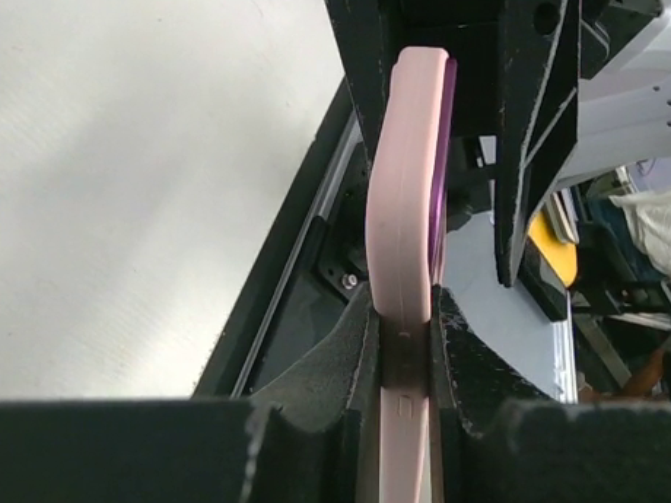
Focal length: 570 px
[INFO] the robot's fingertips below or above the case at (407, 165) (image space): below
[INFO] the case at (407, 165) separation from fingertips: 5 cm
